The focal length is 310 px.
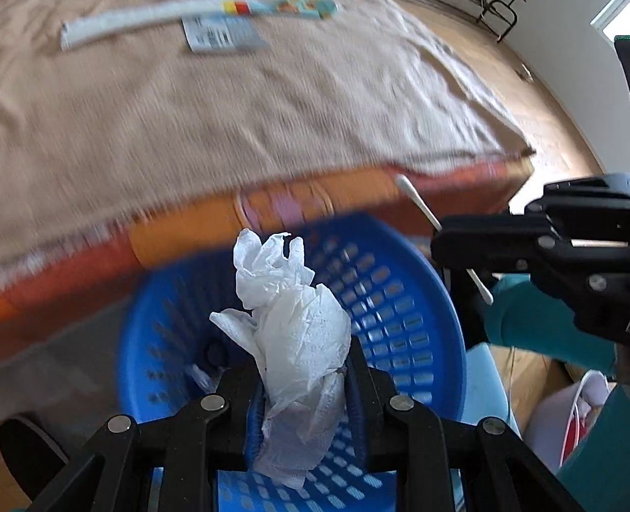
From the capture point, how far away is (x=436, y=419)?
2.60 inches

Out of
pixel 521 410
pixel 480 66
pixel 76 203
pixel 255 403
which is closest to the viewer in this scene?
pixel 255 403

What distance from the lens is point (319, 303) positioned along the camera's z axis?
9.9cm

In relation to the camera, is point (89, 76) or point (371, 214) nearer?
point (89, 76)

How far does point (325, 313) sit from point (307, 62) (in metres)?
0.19

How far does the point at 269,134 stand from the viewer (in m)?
0.17

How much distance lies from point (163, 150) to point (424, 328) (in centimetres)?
23.9

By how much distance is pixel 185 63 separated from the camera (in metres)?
0.16

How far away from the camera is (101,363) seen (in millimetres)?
333

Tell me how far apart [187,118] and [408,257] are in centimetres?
18.9

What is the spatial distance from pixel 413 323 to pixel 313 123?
7.40 inches

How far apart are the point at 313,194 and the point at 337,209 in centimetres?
1.6

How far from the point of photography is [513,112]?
46.32 inches

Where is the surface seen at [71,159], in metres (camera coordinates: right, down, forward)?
(-0.127, -0.052, 0.119)

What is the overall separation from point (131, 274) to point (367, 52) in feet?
0.87

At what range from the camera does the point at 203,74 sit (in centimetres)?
16.5

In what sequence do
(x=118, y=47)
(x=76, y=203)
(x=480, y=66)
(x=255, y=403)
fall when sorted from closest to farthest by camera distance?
(x=255, y=403) → (x=76, y=203) → (x=118, y=47) → (x=480, y=66)

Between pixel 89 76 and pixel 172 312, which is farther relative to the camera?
pixel 172 312

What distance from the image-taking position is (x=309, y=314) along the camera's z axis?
0.09 meters

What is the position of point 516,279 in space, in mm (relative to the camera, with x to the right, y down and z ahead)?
(311, 33, 405)

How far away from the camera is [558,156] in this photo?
1.25m

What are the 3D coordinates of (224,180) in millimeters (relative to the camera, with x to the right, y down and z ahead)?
(-46, -39, 150)

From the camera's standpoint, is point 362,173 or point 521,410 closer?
point 362,173
